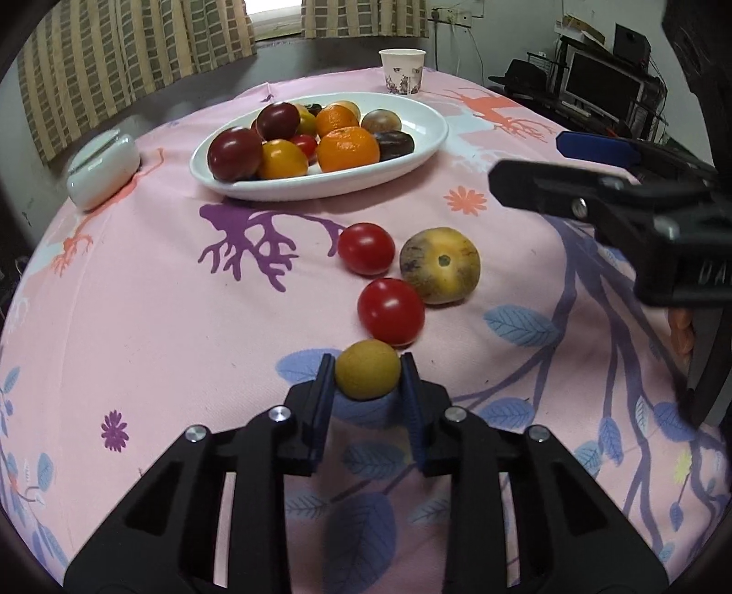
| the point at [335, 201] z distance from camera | 196 mm |
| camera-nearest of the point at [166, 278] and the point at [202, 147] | The point at [166, 278] |
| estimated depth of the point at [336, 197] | 198 mm |
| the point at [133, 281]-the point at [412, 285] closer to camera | The point at [412, 285] |
